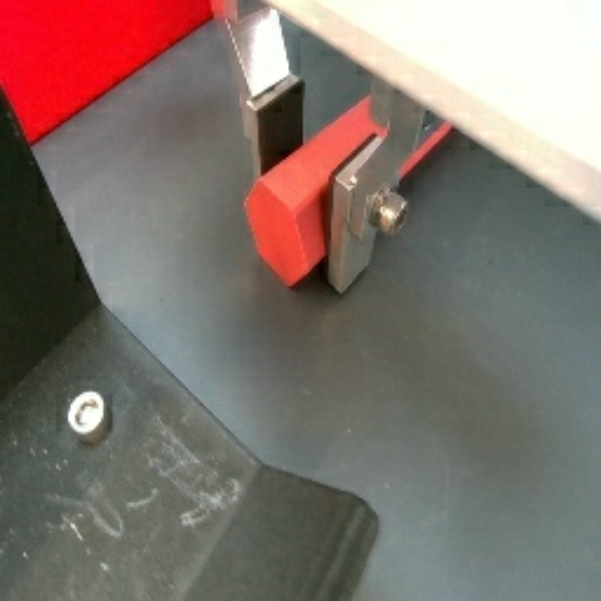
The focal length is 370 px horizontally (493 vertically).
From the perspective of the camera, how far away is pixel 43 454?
3.97 inches

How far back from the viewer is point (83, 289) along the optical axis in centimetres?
11.6

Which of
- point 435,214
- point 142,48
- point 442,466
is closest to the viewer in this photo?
point 442,466

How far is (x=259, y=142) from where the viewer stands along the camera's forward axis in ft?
0.417

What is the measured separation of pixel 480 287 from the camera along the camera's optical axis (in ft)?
0.479

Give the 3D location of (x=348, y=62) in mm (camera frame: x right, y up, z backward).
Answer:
(33, 108, -219)

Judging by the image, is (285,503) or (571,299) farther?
(571,299)

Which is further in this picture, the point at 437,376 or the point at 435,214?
the point at 435,214

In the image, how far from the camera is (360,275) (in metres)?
0.145

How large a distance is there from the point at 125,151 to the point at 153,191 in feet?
0.088

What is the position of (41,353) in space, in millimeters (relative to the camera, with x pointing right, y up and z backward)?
(-78, -12, -112)

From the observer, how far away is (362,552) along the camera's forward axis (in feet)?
0.225

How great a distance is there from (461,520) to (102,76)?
0.707 feet

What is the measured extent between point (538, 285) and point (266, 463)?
0.122m

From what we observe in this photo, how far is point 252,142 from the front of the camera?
5.14 inches

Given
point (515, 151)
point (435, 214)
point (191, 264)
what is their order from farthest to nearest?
point (435, 214) → point (191, 264) → point (515, 151)

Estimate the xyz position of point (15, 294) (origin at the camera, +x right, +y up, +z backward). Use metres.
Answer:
(-0.075, 0.001, -0.098)

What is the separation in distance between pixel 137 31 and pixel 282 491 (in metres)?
0.196

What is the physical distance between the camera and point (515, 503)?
0.358 ft

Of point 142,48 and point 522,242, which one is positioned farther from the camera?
point 142,48

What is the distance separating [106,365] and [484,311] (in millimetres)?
136

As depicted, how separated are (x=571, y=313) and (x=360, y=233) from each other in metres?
0.095

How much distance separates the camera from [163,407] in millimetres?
109
